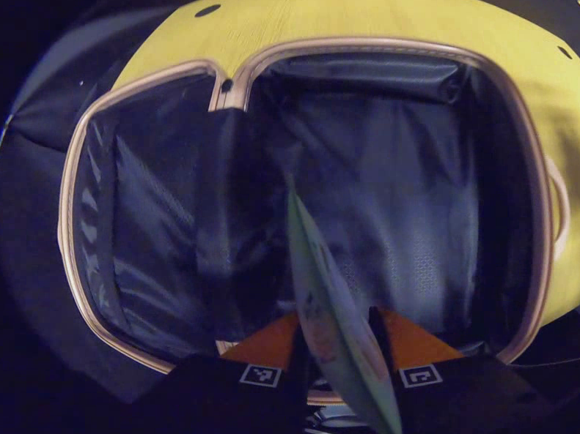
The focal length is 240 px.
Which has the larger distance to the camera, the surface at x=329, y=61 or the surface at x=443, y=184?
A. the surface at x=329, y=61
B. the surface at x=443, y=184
B.
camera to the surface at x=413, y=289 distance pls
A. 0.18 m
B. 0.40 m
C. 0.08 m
A.
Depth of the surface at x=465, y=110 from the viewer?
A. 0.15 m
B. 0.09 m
A.
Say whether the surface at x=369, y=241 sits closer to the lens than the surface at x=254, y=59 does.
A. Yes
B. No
B.
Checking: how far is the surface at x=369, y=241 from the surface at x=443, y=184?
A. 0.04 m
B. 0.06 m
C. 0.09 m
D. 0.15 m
C.
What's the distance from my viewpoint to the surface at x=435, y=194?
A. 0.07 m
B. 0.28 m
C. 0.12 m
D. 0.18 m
D.
